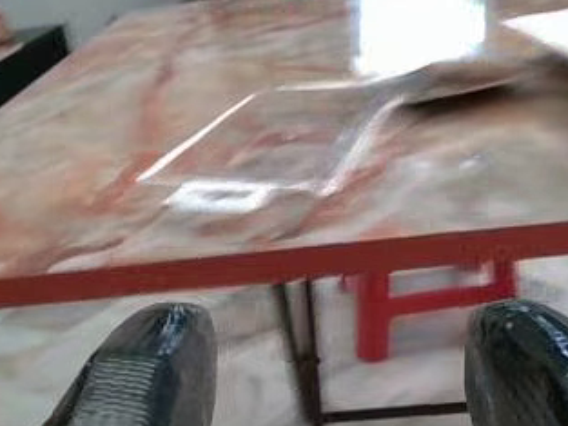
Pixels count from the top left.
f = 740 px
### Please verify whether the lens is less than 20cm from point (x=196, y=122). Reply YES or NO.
NO

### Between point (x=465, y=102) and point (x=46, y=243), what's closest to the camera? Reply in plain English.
For point (x=465, y=102) versus point (x=46, y=243), closer to the camera is point (x=46, y=243).

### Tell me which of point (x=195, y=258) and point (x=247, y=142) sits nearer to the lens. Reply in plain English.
Between point (x=195, y=258) and point (x=247, y=142), the one more in the foreground is point (x=195, y=258).

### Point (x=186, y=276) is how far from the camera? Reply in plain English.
Looking through the camera, point (x=186, y=276) is about 35.2cm away.

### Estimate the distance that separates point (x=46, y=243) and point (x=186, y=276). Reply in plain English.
A straight line from point (x=46, y=243) to point (x=186, y=276) would be 7.6cm long.

